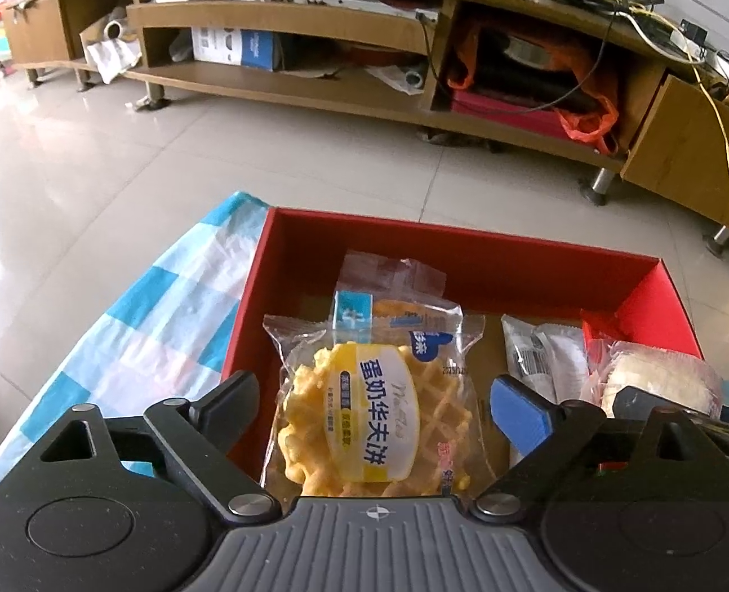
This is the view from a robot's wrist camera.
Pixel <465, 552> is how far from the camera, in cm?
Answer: 5.0 cm
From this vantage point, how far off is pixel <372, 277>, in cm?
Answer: 25.0 cm
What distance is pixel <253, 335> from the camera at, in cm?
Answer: 21.0 cm
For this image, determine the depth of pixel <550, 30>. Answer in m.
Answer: 0.609 m
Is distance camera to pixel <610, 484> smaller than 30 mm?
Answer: No
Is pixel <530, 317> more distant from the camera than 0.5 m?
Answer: No
